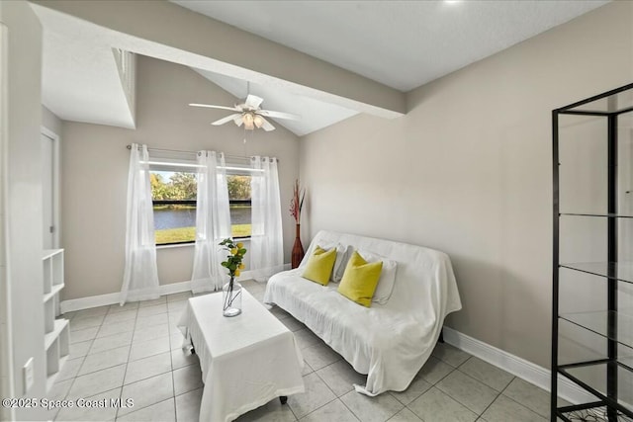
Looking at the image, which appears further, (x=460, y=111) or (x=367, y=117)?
(x=367, y=117)

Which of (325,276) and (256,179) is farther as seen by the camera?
(256,179)

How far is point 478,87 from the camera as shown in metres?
2.20

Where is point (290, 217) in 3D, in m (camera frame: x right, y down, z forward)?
(-0.52, 0.14, 4.84)

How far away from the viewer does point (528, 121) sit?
1905 millimetres

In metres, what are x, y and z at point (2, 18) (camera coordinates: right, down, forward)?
(-1.23, -0.75, 0.95)

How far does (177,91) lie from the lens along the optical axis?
3693 millimetres

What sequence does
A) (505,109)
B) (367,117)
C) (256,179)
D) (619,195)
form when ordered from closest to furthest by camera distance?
(619,195) → (505,109) → (367,117) → (256,179)

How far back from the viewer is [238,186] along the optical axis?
4367mm

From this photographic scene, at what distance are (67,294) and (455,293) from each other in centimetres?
450

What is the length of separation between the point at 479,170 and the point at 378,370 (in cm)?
187

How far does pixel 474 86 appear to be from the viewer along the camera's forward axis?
2.23 metres

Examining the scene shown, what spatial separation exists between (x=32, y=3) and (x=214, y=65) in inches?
34.5

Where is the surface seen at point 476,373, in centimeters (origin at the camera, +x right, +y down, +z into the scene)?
(131, 133, 199)

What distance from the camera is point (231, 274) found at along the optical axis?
75.9 inches

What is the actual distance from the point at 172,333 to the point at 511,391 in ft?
10.1

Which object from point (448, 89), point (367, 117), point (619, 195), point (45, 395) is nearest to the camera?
point (45, 395)

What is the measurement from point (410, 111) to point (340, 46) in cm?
118

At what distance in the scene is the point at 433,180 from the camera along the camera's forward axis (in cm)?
255

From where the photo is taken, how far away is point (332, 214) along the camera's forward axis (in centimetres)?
401

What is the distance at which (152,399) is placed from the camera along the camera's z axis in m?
1.71

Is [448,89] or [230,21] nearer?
[230,21]

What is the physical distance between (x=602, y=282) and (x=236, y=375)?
7.98 ft
